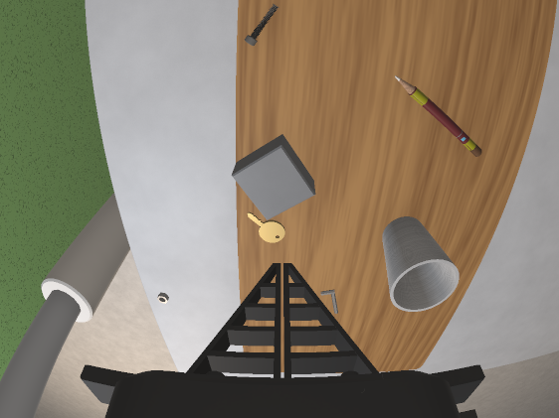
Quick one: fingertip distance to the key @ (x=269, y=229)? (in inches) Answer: 7.2
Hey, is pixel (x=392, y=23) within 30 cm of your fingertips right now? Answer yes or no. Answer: Yes.
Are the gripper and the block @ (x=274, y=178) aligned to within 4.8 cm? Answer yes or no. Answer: Yes.
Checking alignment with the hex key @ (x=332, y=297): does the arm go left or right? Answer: right
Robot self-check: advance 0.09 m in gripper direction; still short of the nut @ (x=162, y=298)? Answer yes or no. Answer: Yes.
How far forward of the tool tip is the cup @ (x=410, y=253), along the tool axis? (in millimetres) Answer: 96
